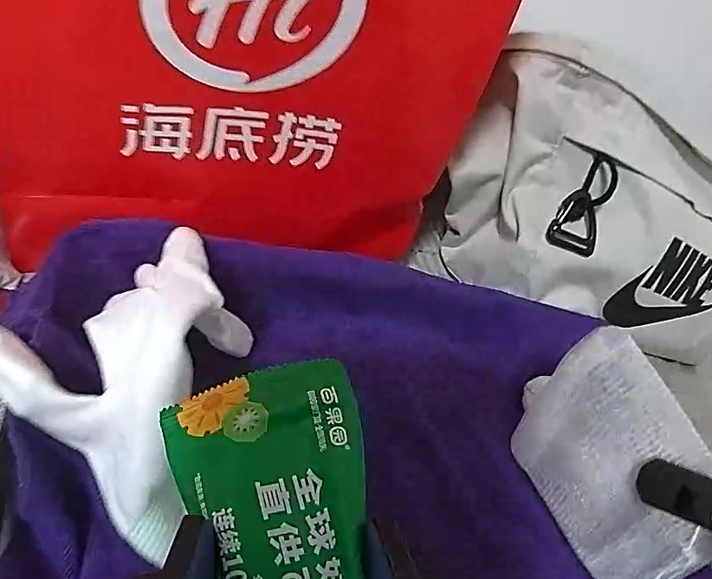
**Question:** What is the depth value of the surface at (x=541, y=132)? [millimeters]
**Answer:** Approx. 295 millimeters.

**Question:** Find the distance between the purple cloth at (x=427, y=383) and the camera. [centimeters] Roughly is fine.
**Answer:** Approx. 28 centimeters.

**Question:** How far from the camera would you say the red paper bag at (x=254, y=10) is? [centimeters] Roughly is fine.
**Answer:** Approx. 19 centimeters.

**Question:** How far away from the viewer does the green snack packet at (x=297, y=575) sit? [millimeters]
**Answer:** Approx. 106 millimeters.

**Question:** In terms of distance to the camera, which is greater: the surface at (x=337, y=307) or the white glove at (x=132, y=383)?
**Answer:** The surface at (x=337, y=307).

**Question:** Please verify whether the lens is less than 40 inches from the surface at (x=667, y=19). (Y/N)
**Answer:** Y.

